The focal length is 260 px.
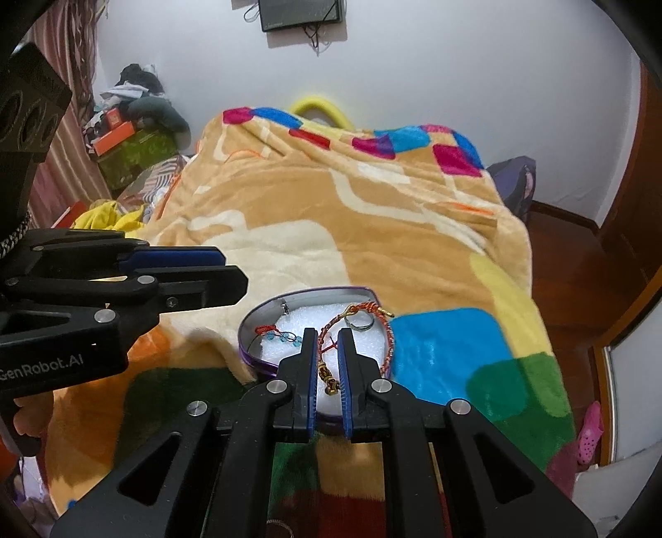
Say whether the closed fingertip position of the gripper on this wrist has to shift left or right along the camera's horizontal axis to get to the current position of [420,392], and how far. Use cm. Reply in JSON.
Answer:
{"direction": "right", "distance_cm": 6.5}

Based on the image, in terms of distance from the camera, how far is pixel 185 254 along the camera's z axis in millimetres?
117

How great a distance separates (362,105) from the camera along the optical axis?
110.3cm

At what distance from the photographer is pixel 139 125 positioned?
1082mm

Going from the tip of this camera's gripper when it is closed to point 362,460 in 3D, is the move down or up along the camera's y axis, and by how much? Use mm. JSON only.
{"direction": "down", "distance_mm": 72}

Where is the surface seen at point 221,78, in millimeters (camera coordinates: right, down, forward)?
(-589, -1147, 1088)

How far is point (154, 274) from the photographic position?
0.276 feet

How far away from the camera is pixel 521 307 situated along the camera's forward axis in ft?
0.633

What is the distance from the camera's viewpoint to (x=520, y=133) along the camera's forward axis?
905mm

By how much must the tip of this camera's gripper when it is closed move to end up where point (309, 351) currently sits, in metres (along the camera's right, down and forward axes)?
(-0.006, -0.005, -0.028)

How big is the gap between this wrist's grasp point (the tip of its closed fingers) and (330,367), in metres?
0.031

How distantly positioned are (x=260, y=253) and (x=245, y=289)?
155 millimetres

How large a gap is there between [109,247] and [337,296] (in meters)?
0.154

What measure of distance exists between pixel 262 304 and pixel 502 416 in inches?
7.54

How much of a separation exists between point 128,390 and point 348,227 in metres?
0.262

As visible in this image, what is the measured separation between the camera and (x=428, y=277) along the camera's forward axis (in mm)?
215

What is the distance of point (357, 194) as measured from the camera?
300mm

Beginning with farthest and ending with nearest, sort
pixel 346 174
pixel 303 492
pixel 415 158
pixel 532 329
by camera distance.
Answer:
pixel 415 158 → pixel 346 174 → pixel 532 329 → pixel 303 492

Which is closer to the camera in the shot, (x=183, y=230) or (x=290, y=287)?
(x=290, y=287)

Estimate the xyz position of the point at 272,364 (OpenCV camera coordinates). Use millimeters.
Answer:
(-29, 53, 140)

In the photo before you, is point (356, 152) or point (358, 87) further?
point (358, 87)

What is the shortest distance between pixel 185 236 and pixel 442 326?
0.977ft

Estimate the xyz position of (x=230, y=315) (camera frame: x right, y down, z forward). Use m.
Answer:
(-0.080, 0.036, 0.210)

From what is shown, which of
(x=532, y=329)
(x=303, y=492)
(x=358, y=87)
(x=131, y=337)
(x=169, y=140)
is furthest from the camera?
(x=169, y=140)

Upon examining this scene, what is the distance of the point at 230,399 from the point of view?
0.155 m

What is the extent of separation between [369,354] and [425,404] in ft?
0.258

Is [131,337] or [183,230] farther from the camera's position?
[183,230]
